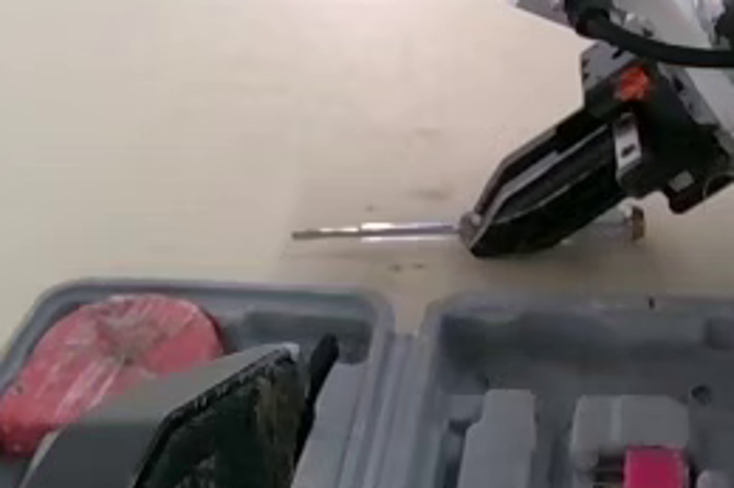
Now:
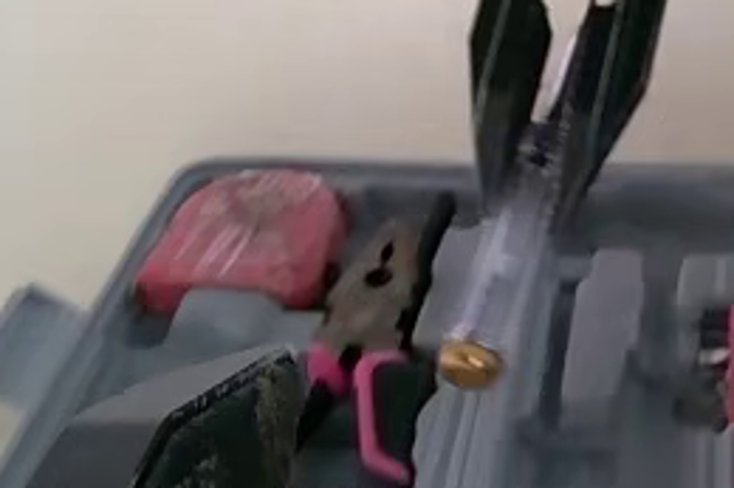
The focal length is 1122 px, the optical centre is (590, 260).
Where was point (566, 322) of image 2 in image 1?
[454, 470]
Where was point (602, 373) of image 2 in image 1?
out of view
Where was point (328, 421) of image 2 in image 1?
out of view
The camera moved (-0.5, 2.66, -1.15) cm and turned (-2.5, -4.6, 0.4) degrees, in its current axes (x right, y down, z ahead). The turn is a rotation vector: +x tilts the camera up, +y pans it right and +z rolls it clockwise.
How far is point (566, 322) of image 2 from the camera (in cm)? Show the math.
In image 1: (454, 470)
Lens distortion: small
With the camera's turn undone = (454, 470) rotated by (2.5, 4.6, -0.4) degrees = (547, 419)
Parallax in y = 419 − 322 = 97 px
Pixels from centre = 419 − 260 = 159 px
Depth = (focal length × move down − pixels from centre × move ahead) / parallax = (1122 × 2.66 − 159 × (-1.15)) / 97 = (2984.52 − (-182.85)) / 97 = 3167.37 / 97 = 32.7 cm
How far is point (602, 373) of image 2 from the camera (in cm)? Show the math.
In image 1: out of view, so can't triangulate
Estimated depth ≈ 30.4 cm
